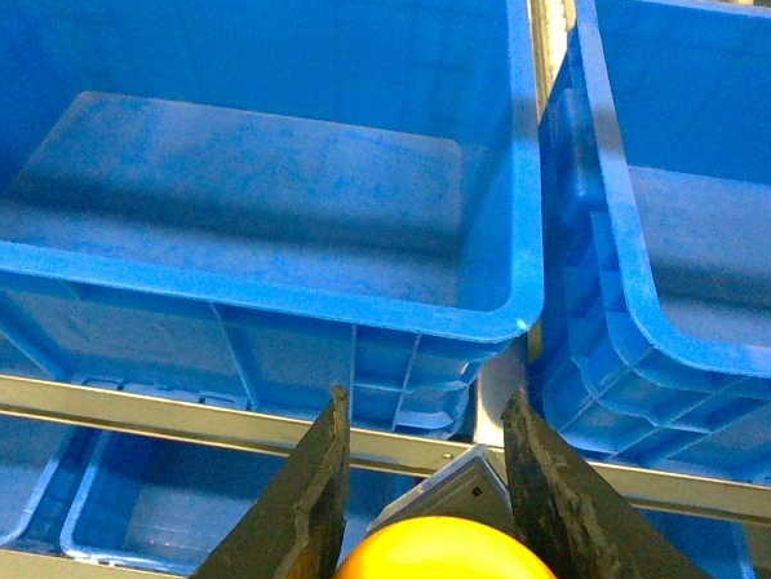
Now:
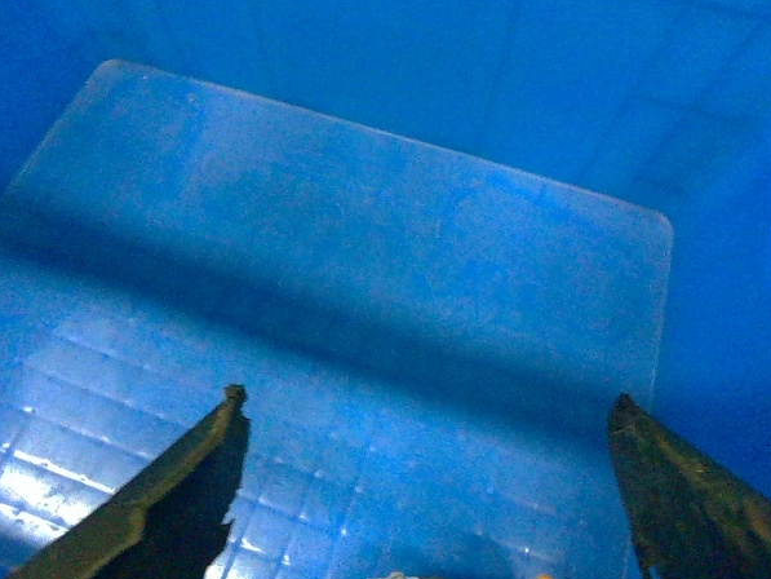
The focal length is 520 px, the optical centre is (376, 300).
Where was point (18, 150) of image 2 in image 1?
[29, 144]
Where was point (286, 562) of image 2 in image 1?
hidden
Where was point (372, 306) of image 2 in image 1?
[283, 207]
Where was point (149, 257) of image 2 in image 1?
[130, 197]
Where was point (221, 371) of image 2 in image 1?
[190, 251]
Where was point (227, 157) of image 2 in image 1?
[176, 138]
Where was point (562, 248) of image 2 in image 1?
[395, 164]
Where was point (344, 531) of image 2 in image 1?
hidden
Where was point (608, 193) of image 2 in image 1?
[419, 132]
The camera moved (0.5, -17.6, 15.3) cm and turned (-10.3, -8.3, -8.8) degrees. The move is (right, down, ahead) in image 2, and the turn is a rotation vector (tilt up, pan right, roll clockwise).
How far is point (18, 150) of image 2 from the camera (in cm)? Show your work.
Same point in image 1: (29, 144)
Lens distortion: small
Without the rotation = (29, 144) rotated by (10.3, 8.3, 8.8) degrees = (141, 6)
Parallax in y = 6 − 150 = -144 px
Pixels from centre = 6 − 300 = -294 px
Depth = (focal length × move down − pixels from centre × move ahead) / parallax = (520 × (-17.6) − (-294) × 15.3) / (-144) = (-9152 − (-4498.2)) / (-144) = -4653.8 / (-144) = 32.3 cm
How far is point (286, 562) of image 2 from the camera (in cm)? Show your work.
Same point in image 1: hidden, so can't triangulate
Depth ≈ 24.4 cm
